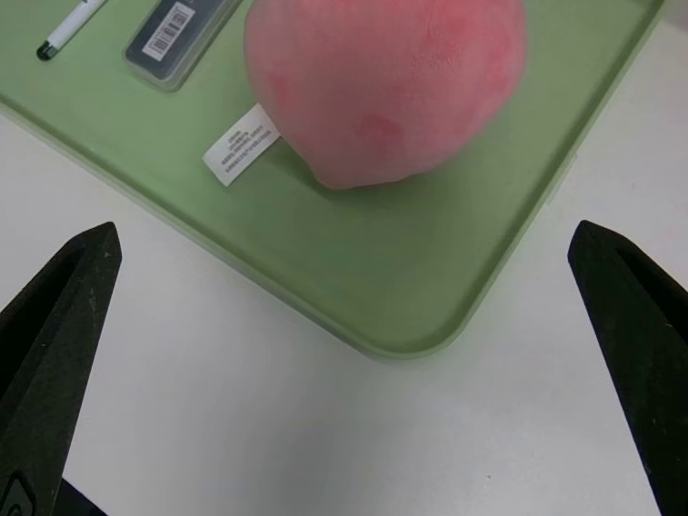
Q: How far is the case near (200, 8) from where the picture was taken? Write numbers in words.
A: thirty-two centimetres
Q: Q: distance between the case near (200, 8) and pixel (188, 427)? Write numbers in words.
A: twenty-two centimetres
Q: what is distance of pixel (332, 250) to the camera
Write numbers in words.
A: thirty centimetres
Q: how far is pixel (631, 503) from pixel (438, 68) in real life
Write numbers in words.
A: twenty-one centimetres
